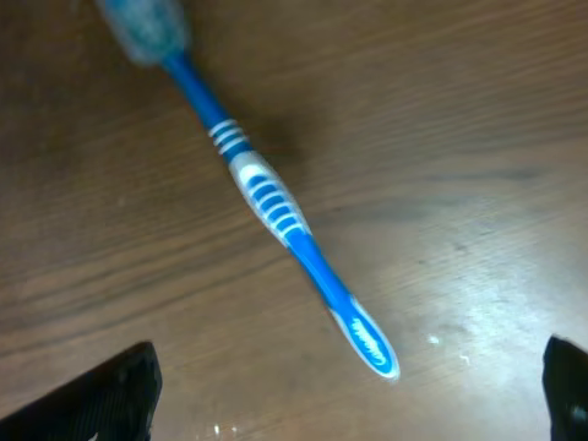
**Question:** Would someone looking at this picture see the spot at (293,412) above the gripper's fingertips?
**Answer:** no

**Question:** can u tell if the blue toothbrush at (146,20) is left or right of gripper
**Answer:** left

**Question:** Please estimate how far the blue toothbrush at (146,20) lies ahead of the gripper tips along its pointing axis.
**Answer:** ~0.063 metres

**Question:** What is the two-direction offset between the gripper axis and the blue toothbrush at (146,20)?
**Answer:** 0.059 metres left; 0.076 metres up

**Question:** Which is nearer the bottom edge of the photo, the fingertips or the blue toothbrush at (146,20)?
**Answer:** the fingertips

